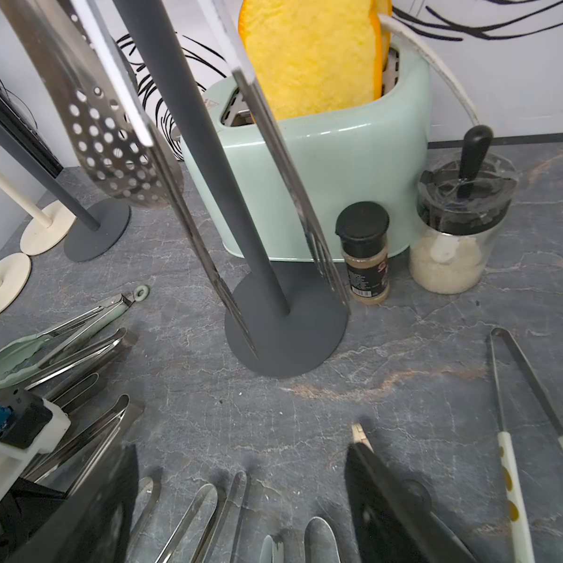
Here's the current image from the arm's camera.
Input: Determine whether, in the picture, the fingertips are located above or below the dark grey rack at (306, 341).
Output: Below.
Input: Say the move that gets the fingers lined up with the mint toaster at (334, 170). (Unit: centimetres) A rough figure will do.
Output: Right by 8 cm / up by 5 cm.
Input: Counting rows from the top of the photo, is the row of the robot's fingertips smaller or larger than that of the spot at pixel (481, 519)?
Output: Smaller.
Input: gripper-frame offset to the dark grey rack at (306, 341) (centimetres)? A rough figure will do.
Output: Right by 7 cm / down by 11 cm / forward by 21 cm.
